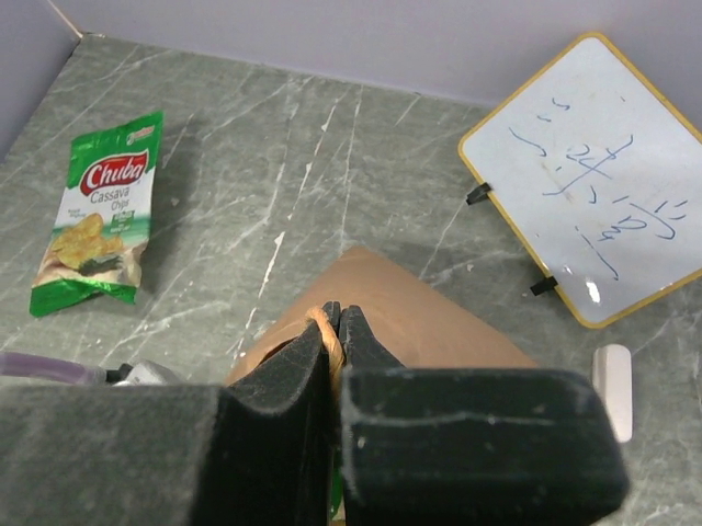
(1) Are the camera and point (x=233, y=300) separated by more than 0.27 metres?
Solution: yes
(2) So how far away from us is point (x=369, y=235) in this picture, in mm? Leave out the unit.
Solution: 595
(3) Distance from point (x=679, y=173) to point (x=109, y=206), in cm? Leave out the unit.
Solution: 71.8
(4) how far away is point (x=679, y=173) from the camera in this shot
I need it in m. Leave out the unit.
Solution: 0.457
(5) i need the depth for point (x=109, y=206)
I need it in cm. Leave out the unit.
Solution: 61.1
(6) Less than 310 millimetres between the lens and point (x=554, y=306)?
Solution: no
